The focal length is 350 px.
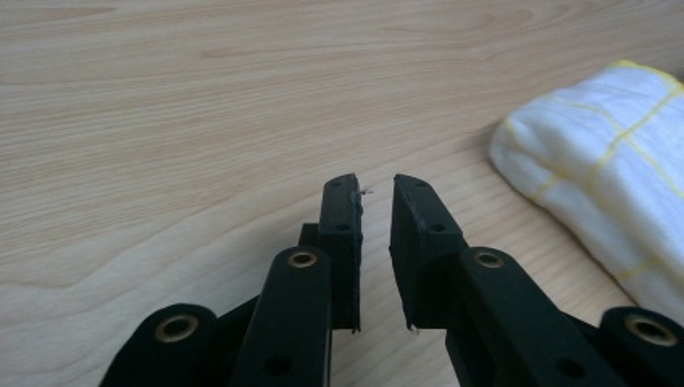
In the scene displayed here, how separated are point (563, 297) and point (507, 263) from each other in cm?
9.1

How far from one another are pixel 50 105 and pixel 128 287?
9.7 cm

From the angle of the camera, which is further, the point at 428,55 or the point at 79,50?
the point at 428,55

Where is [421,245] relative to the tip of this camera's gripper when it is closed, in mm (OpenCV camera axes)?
(7, 4, -39)

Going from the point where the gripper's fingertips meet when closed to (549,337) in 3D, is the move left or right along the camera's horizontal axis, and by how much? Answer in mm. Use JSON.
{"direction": "right", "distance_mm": 21}

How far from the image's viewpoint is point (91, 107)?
0.504 ft

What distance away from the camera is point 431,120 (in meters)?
0.185

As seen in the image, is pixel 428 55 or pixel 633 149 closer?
pixel 633 149

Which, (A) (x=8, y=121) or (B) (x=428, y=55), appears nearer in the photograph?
(A) (x=8, y=121)

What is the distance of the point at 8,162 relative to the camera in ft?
0.434

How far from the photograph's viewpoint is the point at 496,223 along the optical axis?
152 millimetres

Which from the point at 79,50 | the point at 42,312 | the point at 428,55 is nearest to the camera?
the point at 42,312

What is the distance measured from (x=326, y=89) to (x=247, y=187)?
7.5cm

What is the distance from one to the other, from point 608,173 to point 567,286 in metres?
0.048

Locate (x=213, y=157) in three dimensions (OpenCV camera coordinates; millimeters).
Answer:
(-55, -16, 149)

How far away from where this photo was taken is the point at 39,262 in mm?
114

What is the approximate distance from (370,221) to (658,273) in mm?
111

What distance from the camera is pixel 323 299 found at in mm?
61

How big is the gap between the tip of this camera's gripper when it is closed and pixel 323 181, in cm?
4.3

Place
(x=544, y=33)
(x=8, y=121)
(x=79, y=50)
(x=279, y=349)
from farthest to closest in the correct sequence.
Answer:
(x=544, y=33) → (x=79, y=50) → (x=8, y=121) → (x=279, y=349)

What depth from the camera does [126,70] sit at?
170mm

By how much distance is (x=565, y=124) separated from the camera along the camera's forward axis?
0.147 meters

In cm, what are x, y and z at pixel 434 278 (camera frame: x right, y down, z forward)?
(2.0, 1.8, 7.6)

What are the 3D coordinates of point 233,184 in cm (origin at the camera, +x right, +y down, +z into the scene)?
(-4.4, -0.4, 14.2)

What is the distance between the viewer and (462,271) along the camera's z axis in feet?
0.226

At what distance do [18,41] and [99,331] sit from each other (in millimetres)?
158

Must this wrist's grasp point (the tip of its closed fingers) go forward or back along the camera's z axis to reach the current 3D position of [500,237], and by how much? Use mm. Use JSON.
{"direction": "forward", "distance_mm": 35}
